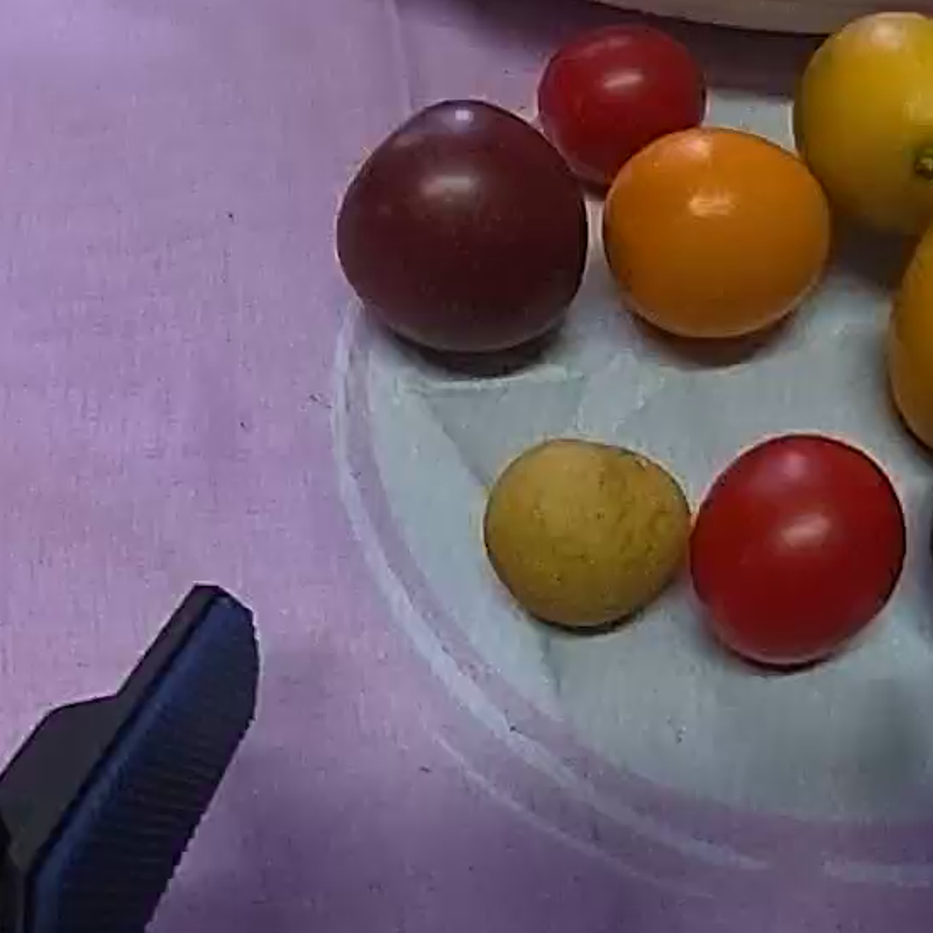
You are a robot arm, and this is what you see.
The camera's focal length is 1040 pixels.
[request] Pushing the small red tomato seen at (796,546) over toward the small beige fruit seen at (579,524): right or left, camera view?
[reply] left
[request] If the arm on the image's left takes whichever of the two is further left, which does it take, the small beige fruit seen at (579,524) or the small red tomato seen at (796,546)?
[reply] the small beige fruit
